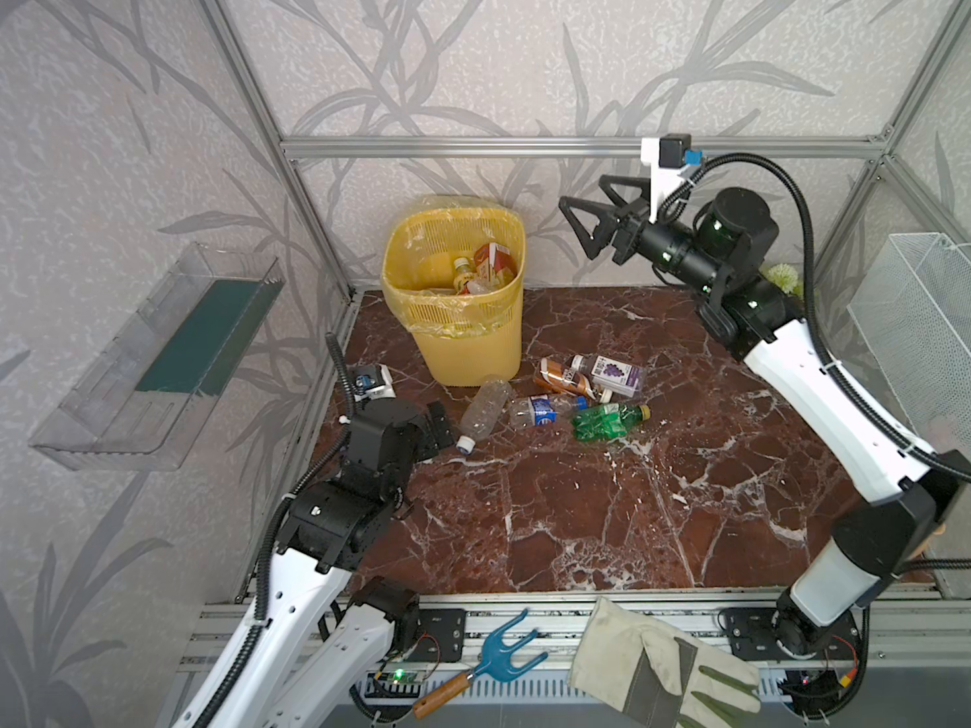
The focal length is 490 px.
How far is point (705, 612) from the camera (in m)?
0.788
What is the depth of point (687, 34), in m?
0.829
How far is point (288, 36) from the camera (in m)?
0.819
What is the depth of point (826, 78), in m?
0.883
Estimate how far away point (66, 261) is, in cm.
56.3
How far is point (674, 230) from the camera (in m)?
0.554
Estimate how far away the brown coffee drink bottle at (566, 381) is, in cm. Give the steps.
Real size ≈ 11.5 cm
Edges: (539, 372), (592, 390)
Size in pixels = √((592 − 539)² + (390 − 372)²) = 56 px
Distance from the camera = focal length × real size / size in pixels = 490 × 11.5 / 56 = 100.6 cm
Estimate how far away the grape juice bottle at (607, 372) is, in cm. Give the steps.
Real size ≈ 15.3 cm
Edges: (573, 358), (641, 386)
Size in pixels = √((641 − 573)² + (386 − 358)²) = 74 px
Distance from the camera = focal length × real size / size in pixels = 490 × 15.3 / 74 = 101.3 cm
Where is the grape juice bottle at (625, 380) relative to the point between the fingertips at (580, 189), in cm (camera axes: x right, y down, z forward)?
11.3, 27.7, 40.9
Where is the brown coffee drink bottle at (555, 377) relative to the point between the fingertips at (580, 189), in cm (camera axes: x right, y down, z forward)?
-3.4, 27.0, 39.4
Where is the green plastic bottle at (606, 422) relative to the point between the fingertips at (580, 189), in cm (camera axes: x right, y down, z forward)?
6.7, 35.6, 35.9
